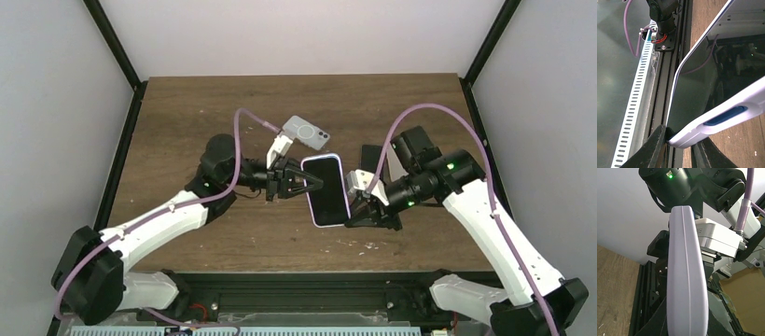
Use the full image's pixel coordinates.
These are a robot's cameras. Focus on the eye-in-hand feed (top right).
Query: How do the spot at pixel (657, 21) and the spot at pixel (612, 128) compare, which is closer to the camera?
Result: The spot at pixel (612, 128)
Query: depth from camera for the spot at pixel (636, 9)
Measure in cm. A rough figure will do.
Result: 62 centimetres
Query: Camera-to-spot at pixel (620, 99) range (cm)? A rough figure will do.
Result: 41 centimetres
